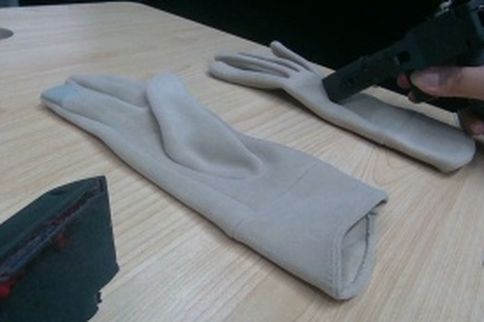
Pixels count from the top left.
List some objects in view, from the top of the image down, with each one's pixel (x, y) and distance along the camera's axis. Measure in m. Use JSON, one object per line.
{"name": "beige glove", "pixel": [419, 136], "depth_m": 0.300}
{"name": "beige glove", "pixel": [305, 215], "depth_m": 0.203}

